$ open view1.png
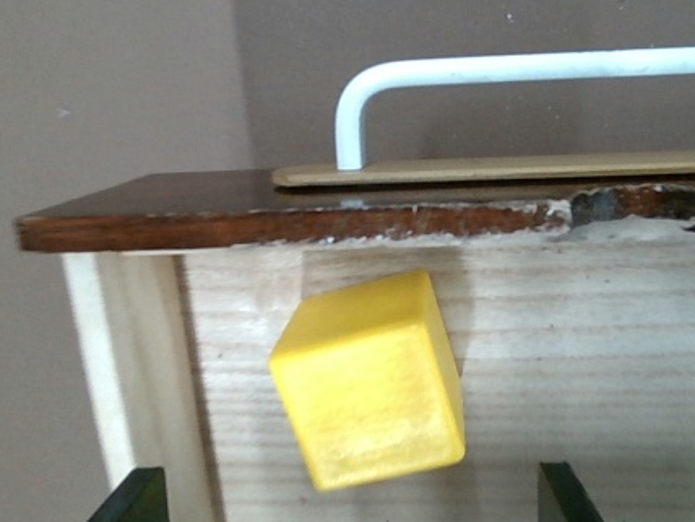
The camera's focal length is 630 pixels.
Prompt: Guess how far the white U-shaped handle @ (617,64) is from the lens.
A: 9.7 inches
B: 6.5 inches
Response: B

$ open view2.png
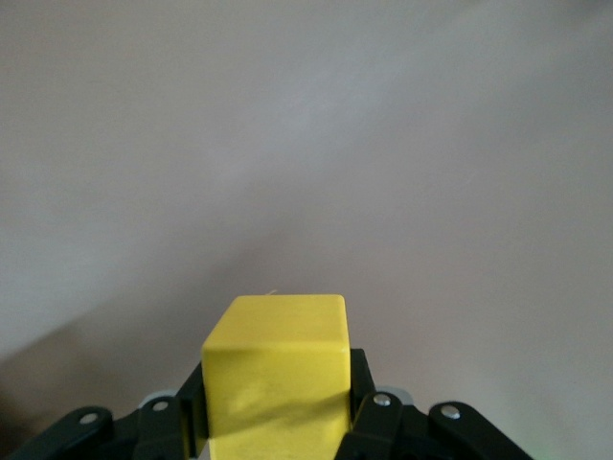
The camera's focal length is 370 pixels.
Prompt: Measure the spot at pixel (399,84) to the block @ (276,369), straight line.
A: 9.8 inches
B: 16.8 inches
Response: B

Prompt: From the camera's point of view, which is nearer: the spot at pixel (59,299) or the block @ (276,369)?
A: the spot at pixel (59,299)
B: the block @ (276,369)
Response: B

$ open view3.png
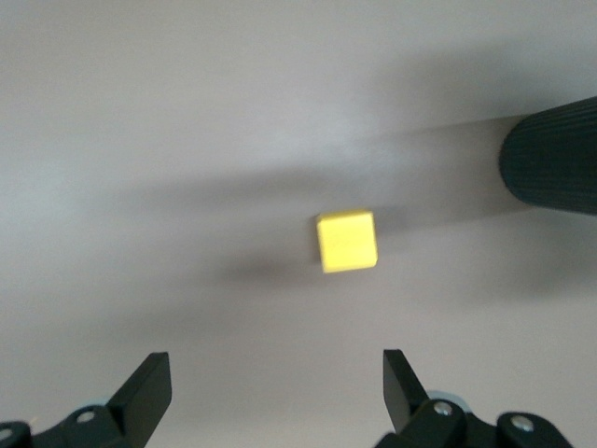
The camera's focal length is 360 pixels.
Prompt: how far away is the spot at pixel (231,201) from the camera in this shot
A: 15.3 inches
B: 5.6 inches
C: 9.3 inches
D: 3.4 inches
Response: A

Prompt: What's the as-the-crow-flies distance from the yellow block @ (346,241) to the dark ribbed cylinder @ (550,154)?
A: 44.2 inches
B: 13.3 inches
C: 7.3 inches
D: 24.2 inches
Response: C

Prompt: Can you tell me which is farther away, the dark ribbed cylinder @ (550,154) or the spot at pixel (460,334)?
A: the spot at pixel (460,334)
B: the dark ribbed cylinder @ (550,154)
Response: A

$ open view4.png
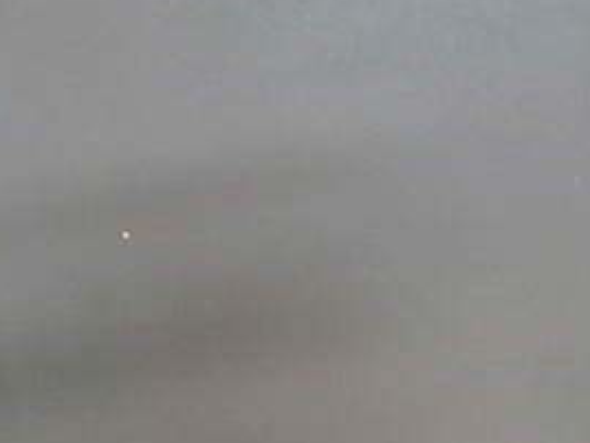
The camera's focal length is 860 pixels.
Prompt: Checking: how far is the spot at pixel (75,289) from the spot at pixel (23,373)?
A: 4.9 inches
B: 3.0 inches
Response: B

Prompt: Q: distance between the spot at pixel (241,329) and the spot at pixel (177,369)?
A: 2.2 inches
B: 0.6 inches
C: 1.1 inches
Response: A

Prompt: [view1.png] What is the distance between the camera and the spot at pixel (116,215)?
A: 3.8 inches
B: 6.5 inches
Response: B

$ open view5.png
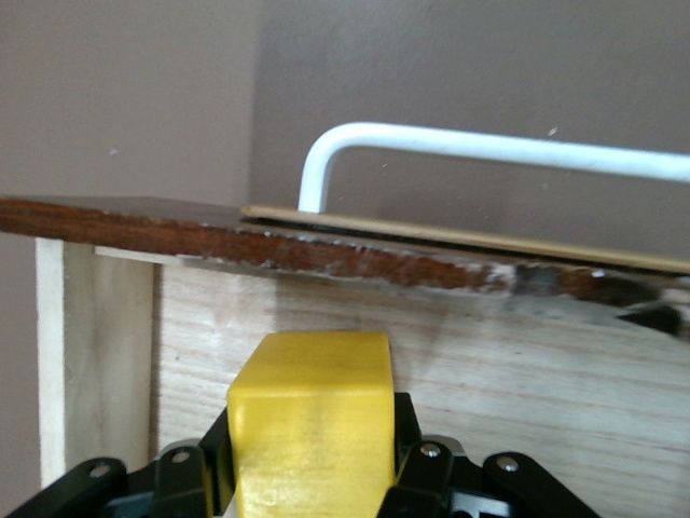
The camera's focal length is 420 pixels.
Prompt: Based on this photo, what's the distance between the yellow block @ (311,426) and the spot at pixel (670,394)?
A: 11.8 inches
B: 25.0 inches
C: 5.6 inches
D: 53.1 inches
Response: C

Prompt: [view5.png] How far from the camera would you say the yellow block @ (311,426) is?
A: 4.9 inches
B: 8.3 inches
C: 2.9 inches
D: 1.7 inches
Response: A

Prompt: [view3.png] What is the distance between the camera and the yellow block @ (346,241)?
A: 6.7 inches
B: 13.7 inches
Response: B

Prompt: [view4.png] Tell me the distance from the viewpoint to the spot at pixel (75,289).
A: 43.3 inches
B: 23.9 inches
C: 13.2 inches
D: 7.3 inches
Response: B

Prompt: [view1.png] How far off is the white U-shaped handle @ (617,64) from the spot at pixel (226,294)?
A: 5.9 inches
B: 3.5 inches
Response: A

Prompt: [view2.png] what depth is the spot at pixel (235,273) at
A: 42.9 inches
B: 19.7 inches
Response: B

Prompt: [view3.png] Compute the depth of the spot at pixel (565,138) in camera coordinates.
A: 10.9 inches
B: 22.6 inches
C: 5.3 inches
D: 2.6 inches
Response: A

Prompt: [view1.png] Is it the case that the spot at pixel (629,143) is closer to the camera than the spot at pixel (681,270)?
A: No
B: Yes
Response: A

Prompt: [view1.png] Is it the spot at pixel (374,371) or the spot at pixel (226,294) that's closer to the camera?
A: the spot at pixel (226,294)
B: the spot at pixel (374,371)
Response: B

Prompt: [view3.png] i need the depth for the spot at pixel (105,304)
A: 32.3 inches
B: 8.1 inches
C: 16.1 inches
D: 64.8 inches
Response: C

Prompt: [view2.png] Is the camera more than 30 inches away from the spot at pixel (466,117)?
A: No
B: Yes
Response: A

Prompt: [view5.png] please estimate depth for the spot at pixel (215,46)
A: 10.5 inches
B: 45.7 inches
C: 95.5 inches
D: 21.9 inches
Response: A

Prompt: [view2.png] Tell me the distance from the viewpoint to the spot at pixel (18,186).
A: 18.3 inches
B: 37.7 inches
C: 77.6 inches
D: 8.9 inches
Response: A

